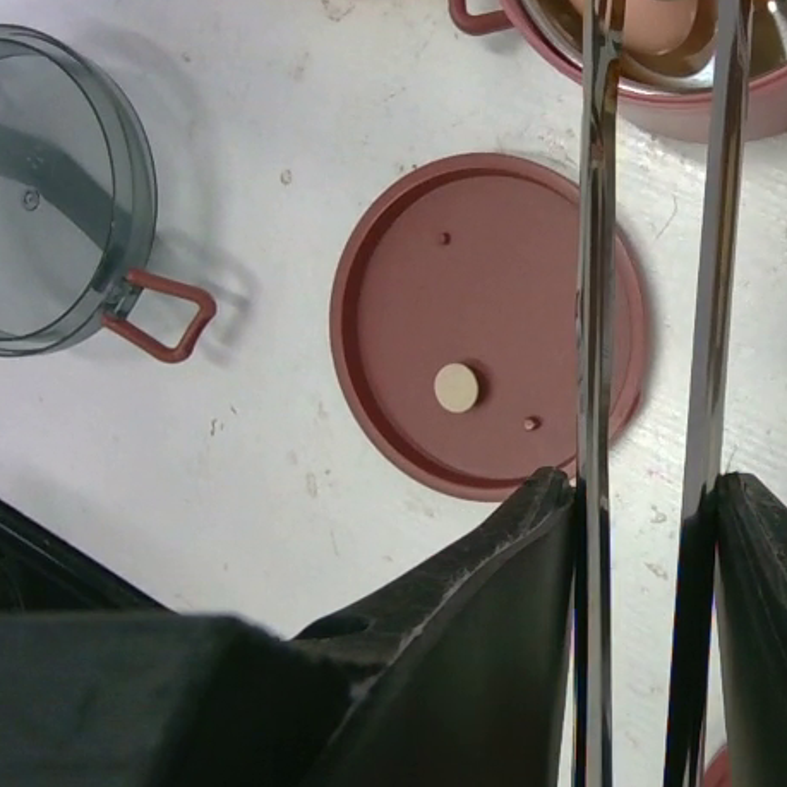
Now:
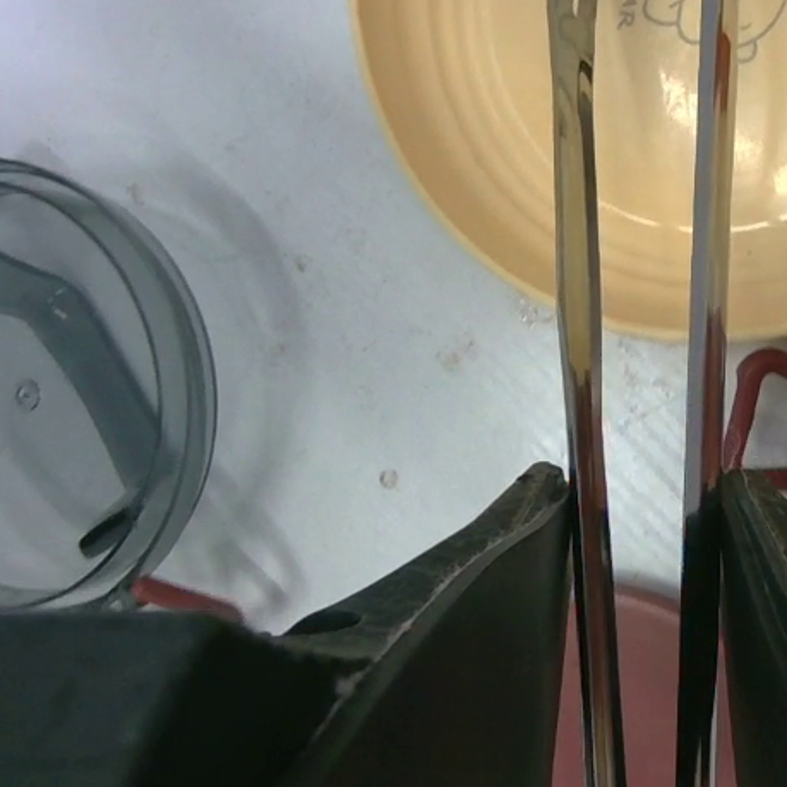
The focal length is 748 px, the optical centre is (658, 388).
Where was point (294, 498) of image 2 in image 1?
[231, 224]
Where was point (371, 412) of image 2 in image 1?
[261, 136]
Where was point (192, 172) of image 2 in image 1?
[102, 30]
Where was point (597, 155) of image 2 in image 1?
out of view
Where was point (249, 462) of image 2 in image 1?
[196, 214]
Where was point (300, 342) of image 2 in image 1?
[203, 111]
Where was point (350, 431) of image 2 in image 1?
[252, 156]
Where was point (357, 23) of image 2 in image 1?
out of view
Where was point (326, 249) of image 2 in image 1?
[200, 38]
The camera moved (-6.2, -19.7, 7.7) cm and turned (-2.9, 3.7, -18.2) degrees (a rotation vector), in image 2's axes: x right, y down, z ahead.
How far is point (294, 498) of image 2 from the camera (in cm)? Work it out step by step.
Match in image 1: (231, 224)
Lens distortion: small
With the camera's turn undone = (231, 224) rotated by (2.9, -3.7, 18.2) degrees = (241, 37)
Shift in y = 37 − 498 = -461 px
Pixels from centre = 37 − 388 = -351 px
Depth = (focal length × move down − pixels from centre × move ahead) ÷ shift = (748 × (-19.7) − (-351) × 7.7) ÷ (-461) = (-14735.6 − (-2702.7)) ÷ (-461) = -12032.9 ÷ (-461) = 26.1 cm
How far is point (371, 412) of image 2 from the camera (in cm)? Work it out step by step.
Match in image 1: (261, 136)
Lens distortion: small
With the camera's turn undone = (261, 136) rotated by (2.9, -3.7, 18.2) degrees = (300, -43)
Shift in y = -43 − 412 = -455 px
Pixels from centre = -43 − 388 = -431 px
Depth = (focal length × move down − pixels from centre × move ahead) ÷ shift = (748 × (-19.7) − (-431) × 7.7) ÷ (-455) = (-14735.6 − (-3318.7)) ÷ (-455) = -11416.9 ÷ (-455) = 25.1 cm
